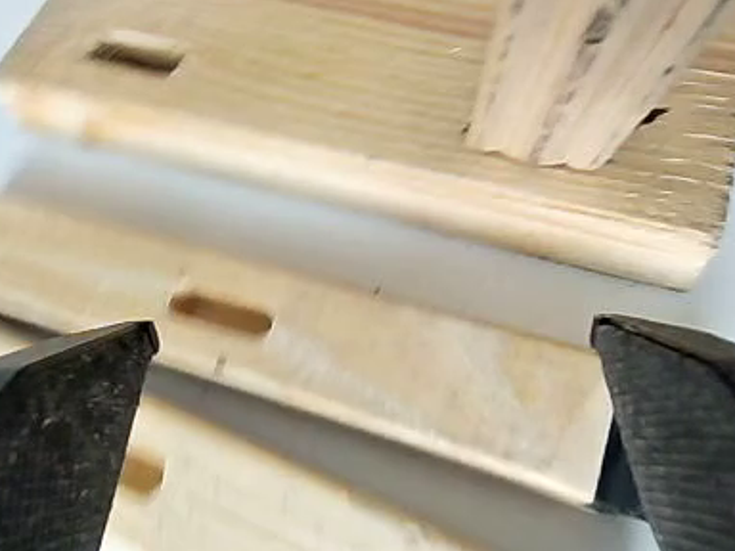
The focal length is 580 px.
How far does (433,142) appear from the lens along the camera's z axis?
16.1 cm

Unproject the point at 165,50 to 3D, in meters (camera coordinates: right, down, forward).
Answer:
(-0.067, -0.074, 0.194)

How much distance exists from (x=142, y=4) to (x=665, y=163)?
6.95 inches

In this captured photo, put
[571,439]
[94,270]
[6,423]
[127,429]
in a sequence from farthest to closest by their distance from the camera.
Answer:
1. [94,270]
2. [571,439]
3. [127,429]
4. [6,423]

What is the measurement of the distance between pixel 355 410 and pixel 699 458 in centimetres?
8.2

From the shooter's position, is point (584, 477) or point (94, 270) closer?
point (584, 477)

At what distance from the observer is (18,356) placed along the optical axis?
0.07 metres

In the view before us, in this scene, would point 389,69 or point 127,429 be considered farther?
point 389,69

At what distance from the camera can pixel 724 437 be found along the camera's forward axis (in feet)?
0.22

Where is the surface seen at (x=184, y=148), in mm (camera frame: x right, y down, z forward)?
(-60, -42, 190)

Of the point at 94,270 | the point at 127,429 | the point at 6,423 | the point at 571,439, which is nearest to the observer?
the point at 6,423

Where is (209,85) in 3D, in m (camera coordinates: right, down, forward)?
(-0.050, -0.060, 0.184)

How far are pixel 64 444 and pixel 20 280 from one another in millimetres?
128

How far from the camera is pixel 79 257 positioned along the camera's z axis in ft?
0.58

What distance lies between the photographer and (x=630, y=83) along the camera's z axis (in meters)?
0.12

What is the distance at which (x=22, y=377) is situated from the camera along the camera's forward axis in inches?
2.58

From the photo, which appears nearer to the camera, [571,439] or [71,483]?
[71,483]

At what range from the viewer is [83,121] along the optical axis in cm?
20.0

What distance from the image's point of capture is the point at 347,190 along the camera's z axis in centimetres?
17.4

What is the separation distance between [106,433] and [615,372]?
79 mm

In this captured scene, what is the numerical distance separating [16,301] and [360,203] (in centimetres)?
10.9

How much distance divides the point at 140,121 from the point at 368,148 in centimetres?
7.9

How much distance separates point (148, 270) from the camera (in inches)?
6.72
